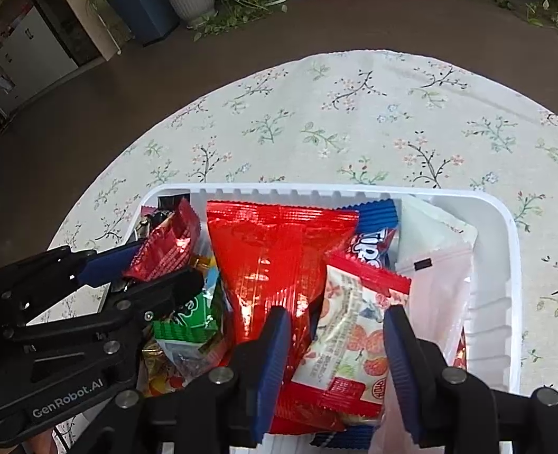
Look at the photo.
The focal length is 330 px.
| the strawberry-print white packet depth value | 130 millimetres |
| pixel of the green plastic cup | not found |
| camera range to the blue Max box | no blue Max box visible |
